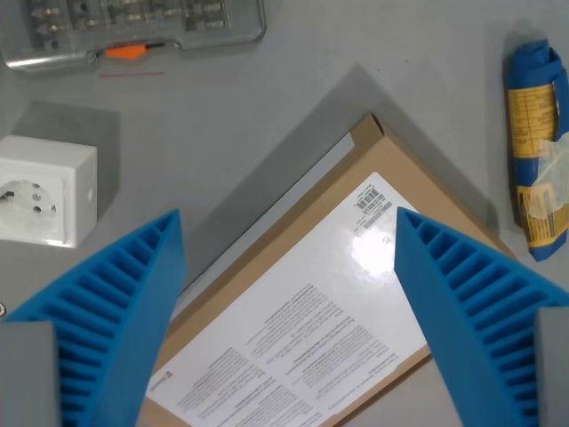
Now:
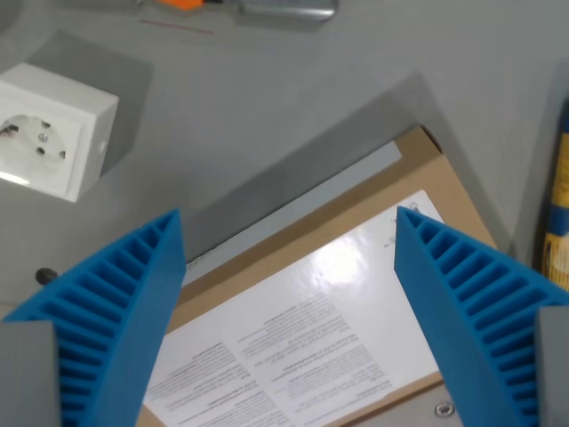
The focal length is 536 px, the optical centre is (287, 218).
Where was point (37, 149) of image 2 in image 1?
[34, 208]
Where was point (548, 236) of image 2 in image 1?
[519, 188]
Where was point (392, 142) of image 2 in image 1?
[348, 134]
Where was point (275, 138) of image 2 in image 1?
[242, 153]
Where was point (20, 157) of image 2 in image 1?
[20, 218]
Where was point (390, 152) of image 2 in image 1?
[346, 143]
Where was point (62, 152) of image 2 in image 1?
[53, 206]
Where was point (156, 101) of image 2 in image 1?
[129, 144]
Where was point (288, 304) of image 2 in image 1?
[282, 301]
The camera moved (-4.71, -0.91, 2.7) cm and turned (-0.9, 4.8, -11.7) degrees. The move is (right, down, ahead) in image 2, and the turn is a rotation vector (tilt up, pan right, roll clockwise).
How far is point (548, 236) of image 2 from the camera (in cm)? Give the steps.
Match in image 1: (519, 188)
Lens distortion: small
With the camera's turn undone = (519, 188) rotated by (0.9, -4.8, 11.7) degrees = (470, 222)
Shift in x = 470 - 548 = -78 px
Pixels from centre = 470 - 287 = 183 px
Depth = (focal length * move right - pixels from centre * move ahead) / shift = (536 * (-4.71) - 183 * 2.7) / (-78) = (-2524.56 - 494.1) / (-78) = -3018.66 / (-78) = 38.7 cm
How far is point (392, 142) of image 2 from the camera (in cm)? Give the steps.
Match in image 1: (348, 134)
Lens distortion: small
With the camera's turn undone = (348, 134) rotated by (0.9, -4.8, 11.7) degrees = (320, 136)
Shift in x = 320 - 392 = -72 px
Pixels from centre = 320 - 287 = 33 px
Depth = (focal length * move right - pixels from centre * move ahead) / shift = (536 * (-4.71) - 33 * 2.7) / (-72) = (-2524.56 - 89.1) / (-72) = -2613.66 / (-72) = 36.3 cm
